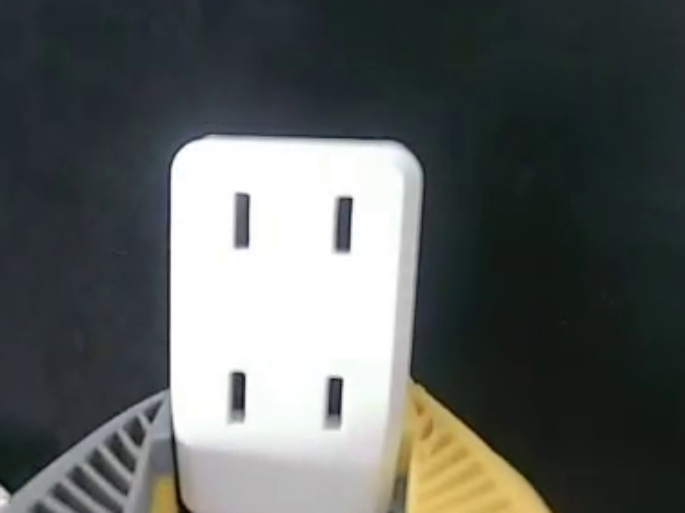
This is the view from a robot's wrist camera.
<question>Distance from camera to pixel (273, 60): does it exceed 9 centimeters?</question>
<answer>Yes</answer>
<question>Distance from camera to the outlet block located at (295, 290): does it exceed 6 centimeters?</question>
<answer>Yes</answer>
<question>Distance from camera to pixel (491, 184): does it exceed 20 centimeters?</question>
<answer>No</answer>
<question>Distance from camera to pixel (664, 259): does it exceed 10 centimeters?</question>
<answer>Yes</answer>
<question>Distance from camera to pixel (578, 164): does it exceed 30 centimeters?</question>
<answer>No</answer>
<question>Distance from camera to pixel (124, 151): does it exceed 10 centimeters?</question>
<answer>Yes</answer>
